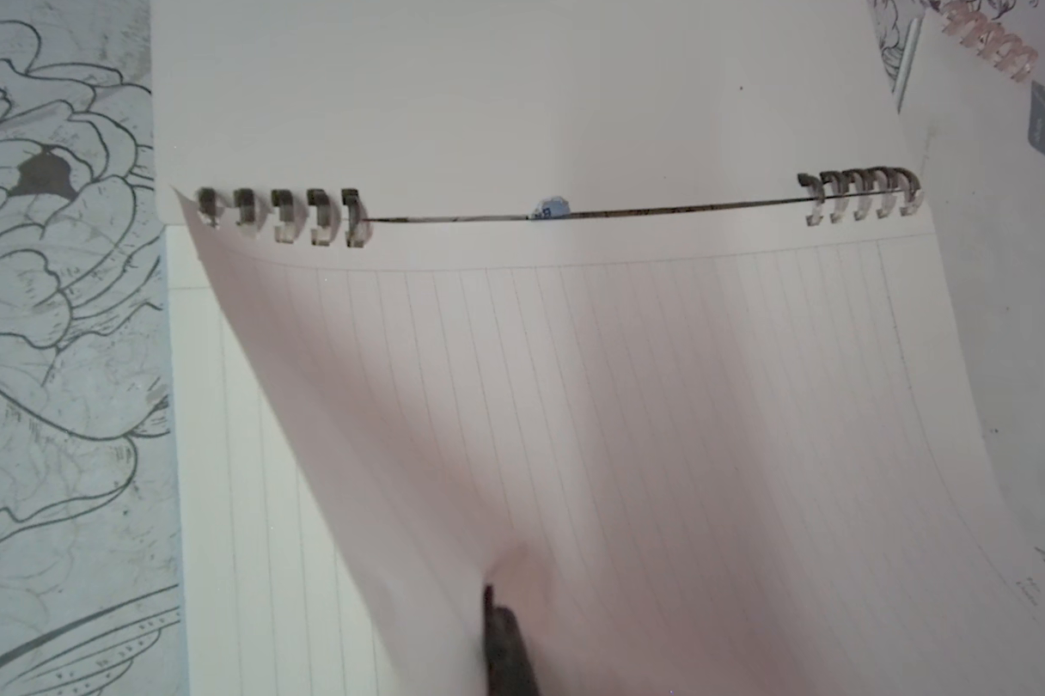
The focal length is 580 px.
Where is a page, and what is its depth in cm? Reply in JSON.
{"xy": [475, 12], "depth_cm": 19.0}
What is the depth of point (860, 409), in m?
0.198
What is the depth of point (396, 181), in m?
0.175
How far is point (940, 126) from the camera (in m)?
0.233
